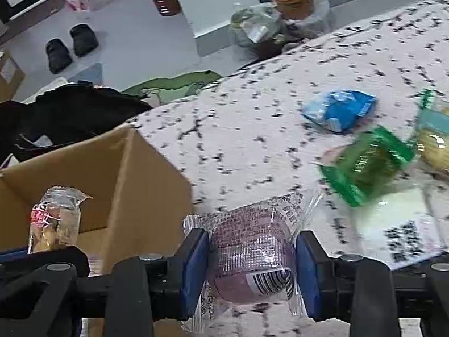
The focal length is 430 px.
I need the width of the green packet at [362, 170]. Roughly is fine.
36 mm
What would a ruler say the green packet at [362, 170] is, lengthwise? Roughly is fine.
55 mm
